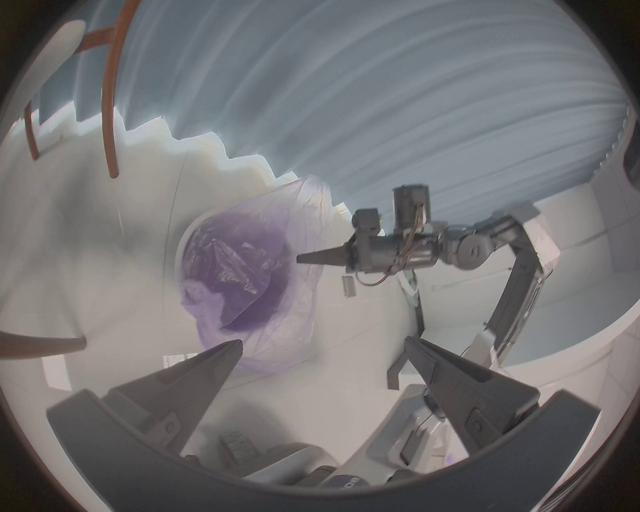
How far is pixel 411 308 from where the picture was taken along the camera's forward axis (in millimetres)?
1794

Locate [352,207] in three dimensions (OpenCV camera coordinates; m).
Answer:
(0.203, -0.312, 1.059)

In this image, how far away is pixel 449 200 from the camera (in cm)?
98.9

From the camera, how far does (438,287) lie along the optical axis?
1745mm

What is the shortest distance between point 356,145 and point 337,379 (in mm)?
1010

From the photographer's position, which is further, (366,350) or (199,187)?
(366,350)

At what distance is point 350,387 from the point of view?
2.429ft

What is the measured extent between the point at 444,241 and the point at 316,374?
25.80 inches

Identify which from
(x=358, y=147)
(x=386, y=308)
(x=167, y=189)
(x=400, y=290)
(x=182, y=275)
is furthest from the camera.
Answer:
(x=400, y=290)

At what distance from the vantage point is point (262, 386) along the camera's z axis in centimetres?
43.7

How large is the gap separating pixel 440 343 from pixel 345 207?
1.573 meters

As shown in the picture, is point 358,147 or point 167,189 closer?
point 167,189

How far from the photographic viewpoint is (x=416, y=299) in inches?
69.79

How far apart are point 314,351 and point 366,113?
0.860m

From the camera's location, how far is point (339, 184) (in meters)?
0.836

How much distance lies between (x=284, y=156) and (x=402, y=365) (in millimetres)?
1515

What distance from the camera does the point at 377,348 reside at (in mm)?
1017

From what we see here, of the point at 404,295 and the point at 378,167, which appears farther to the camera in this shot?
the point at 404,295

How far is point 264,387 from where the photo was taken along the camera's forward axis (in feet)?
1.442

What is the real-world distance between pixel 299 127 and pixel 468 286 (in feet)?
7.088

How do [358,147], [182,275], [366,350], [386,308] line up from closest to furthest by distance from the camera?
[182,275]
[358,147]
[366,350]
[386,308]

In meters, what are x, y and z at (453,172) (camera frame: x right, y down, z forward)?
(0.733, -0.464, 0.739)

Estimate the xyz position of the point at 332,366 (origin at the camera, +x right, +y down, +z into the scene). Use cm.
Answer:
(5.5, 48.5, 68.5)
